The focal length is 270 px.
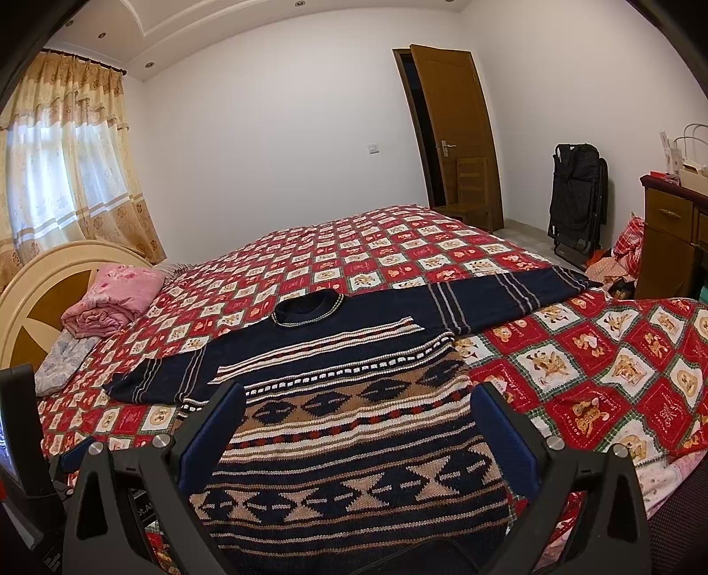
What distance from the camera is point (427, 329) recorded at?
43.3cm

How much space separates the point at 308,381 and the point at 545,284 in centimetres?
49.0

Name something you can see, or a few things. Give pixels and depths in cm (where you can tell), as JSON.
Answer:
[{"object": "navy knitted sweater", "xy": [336, 412], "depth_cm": 33.2}, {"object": "red patchwork quilt", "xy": [598, 367]}, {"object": "black folded chair", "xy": [575, 199], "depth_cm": 140.0}, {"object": "door", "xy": [452, 128], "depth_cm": 202.4}, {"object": "wooden cabinet", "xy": [673, 235]}]

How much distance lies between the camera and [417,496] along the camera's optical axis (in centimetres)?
22.0

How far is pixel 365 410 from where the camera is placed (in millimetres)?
325

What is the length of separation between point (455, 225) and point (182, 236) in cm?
229.7

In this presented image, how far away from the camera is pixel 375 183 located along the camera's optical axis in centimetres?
234.8

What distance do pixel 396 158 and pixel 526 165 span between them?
4.374ft

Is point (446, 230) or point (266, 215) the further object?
point (266, 215)

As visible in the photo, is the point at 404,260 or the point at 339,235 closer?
the point at 404,260

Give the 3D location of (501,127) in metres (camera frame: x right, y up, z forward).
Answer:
(1.527, 1.872, 2.107)

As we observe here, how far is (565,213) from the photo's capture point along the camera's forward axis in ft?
5.121

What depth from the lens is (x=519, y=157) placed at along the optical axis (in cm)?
209.0

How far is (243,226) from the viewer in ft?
7.341

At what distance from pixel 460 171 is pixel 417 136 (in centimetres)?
53.6

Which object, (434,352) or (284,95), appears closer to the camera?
(434,352)

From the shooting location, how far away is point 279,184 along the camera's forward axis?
218.0cm

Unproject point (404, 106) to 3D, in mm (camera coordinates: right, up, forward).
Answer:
(460, 1901, 2068)
